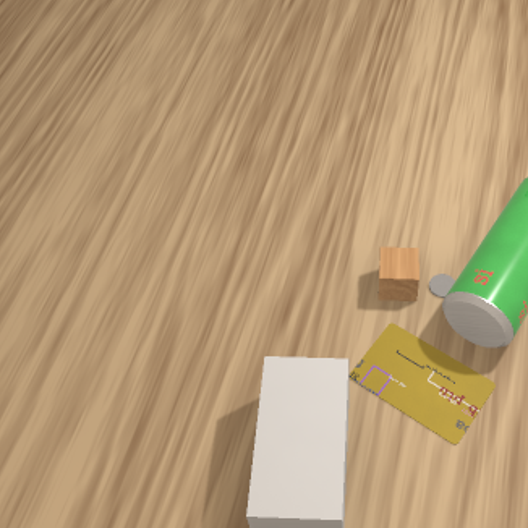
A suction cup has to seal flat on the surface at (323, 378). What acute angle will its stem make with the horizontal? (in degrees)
90
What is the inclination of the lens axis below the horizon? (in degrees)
53
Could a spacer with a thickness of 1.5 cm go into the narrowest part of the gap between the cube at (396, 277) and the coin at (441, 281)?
no
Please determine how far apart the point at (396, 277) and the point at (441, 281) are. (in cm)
4.6
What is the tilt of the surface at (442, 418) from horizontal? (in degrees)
0
